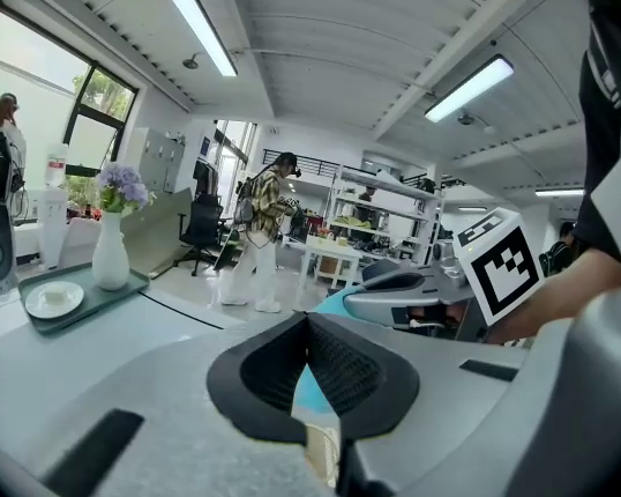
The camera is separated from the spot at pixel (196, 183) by 3.12 metres.
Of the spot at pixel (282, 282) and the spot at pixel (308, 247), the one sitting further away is the spot at pixel (282, 282).
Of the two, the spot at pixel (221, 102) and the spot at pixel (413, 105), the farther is the spot at pixel (221, 102).
